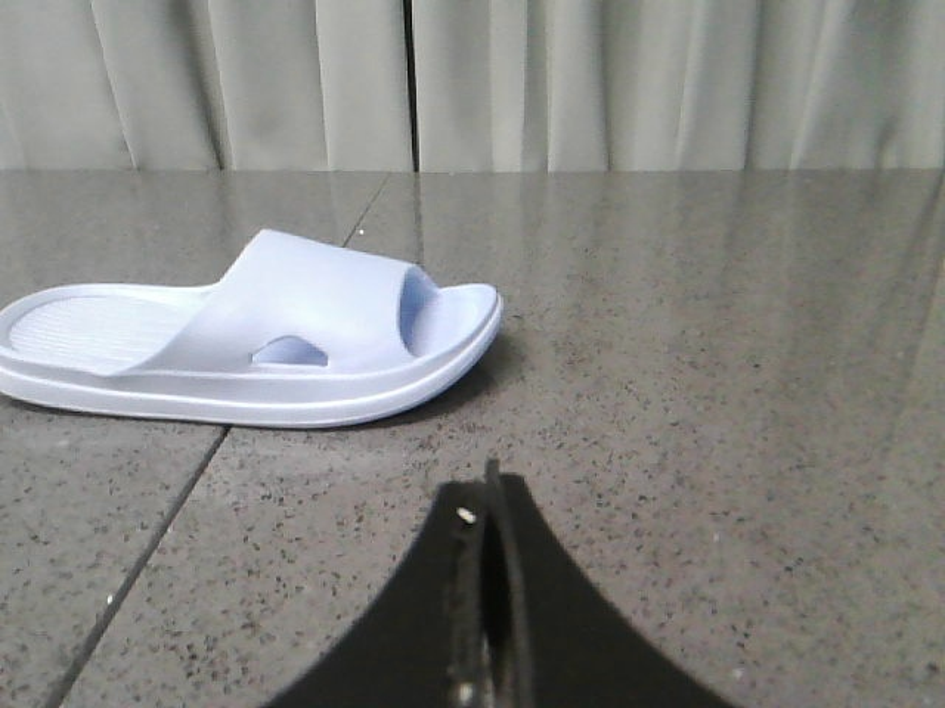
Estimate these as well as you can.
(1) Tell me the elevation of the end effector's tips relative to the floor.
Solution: 0.085 meters
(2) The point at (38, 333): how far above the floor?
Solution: 0.024 meters
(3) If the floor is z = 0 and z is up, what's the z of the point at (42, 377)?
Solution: 0.017 meters
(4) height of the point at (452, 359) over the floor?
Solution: 0.023 meters
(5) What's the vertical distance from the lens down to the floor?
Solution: 0.164 meters
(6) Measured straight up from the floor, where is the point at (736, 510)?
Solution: 0.000 meters
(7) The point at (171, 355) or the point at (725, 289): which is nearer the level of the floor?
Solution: the point at (725, 289)
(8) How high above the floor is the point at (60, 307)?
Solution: 0.027 meters
